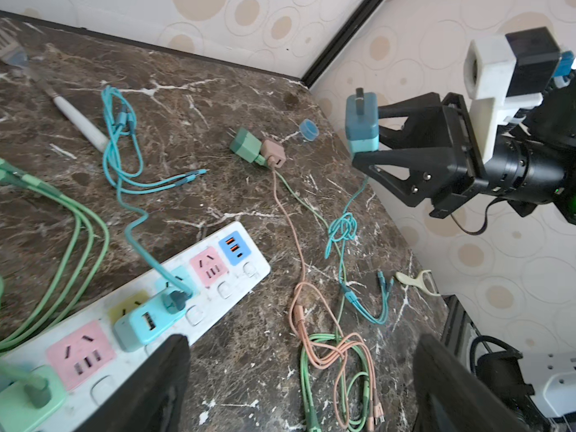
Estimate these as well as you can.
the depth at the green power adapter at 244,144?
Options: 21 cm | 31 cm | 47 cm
47 cm
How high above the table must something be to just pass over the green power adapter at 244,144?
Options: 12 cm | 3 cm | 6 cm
3 cm
